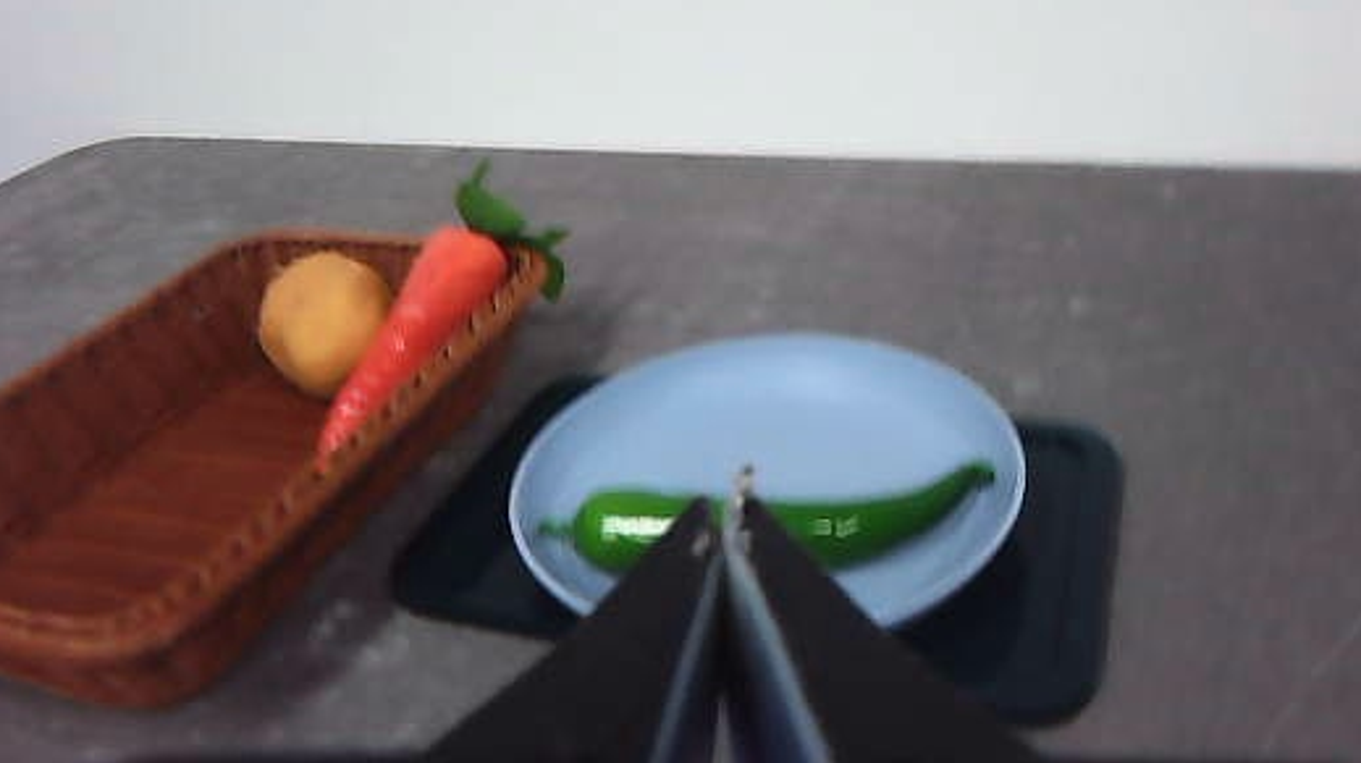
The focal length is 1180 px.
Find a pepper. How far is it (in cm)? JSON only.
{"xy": [617, 525], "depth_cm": 43.2}
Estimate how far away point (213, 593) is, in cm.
38.1
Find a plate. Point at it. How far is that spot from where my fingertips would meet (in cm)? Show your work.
Where the fingertips would meet: pixel (733, 584), depth ≈ 12.3 cm
Plate: pixel (835, 415), depth ≈ 52.1 cm
Ahead = object depth − fingertip depth = 52.1 − 12.3 = 39.8 cm
Right of the fingertips ≈ 4.8 cm
Down from the fingertips ≈ 2.1 cm
Distance = √(ahead² + right² + down²) = √(39.8² + 4.8² + 2.1²) = 40.1 cm
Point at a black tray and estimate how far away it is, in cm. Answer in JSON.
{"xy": [1013, 638], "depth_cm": 40.2}
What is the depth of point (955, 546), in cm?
43.5
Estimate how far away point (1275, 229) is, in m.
0.645
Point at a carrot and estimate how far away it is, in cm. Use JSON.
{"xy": [460, 266], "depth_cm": 54.7}
